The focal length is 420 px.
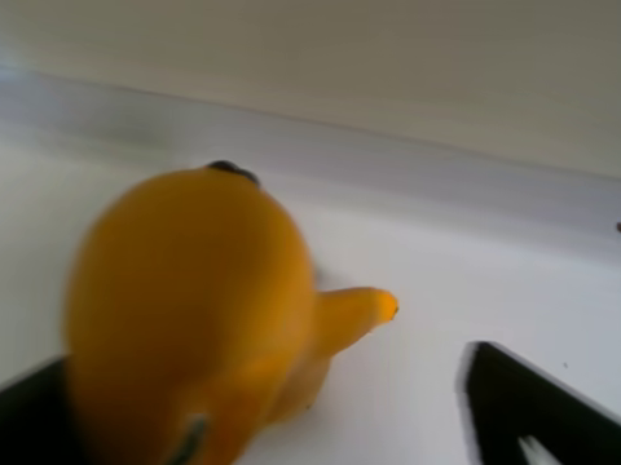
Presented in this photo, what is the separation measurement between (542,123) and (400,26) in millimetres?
100

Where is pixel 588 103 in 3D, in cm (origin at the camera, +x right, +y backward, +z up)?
(14.3, -22.8, 6.7)

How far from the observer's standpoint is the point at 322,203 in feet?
0.787

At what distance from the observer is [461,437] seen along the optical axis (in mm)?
80

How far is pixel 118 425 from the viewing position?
70 millimetres

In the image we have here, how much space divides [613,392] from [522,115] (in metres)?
0.144

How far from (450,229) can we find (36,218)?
228 mm

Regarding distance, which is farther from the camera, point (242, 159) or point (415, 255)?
point (242, 159)

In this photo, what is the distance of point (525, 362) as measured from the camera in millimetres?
204

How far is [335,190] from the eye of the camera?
24.6 centimetres

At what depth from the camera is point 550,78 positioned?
8.62 inches

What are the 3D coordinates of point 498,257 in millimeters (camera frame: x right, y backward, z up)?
(100, -231, -13)

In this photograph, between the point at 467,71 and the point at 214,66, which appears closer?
the point at 467,71

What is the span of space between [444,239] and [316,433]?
4.78 inches

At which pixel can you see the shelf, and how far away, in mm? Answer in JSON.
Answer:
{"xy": [493, 284], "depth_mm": 223}

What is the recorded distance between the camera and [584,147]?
25.1cm

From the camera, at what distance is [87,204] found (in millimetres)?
226

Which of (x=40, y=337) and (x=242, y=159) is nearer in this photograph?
(x=40, y=337)

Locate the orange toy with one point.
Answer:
[196, 310]
